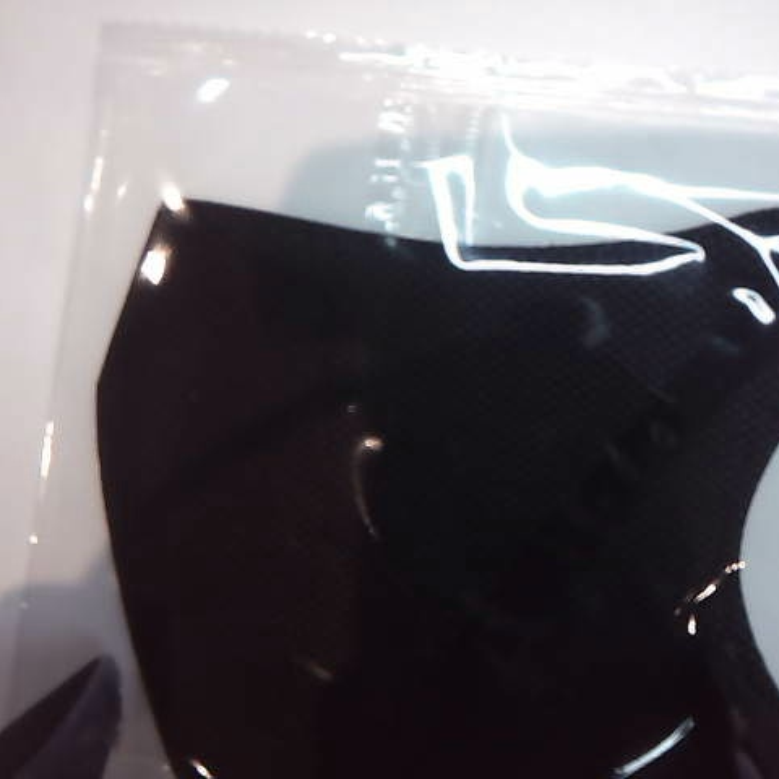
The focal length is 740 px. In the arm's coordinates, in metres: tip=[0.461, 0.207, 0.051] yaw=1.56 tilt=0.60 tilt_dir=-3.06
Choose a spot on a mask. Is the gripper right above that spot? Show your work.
Mask: at (435, 537)
Going straight down, the gripper lands at: (410, 666)
Gap right in the picture ≈ 0.003 m
Gap up in the picture ≈ 0.017 m
Picture right, in the arm's axes = (cos(yaw), sin(yaw)) = (cos(1.56), sin(1.56)) = (0.011, 1.000)
Picture up, in the arm's axes = (-sin(yaw), cos(yaw)) = (-1.000, 0.011)
Move = gap right × picture right + gap up × picture up = 0.003 × (0.011, 1.000) + 0.017 × (-1.000, 0.011) = (-0.017, 0.003) m
New position = tip + move = (0.461, 0.207) + (-0.017, 0.003) = (0.444, 0.210) m
Length of the move = √((-0.017)² + 0.003²) = 0.017 m
Lined up (within 0.02 m)? 0.017 < 0.02, so yes
